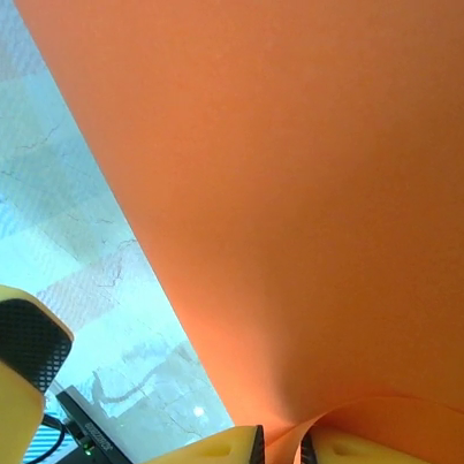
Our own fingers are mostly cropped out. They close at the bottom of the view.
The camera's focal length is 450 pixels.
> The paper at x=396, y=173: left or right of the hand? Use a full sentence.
Measured against the claw, the paper at x=396, y=173 lies right.
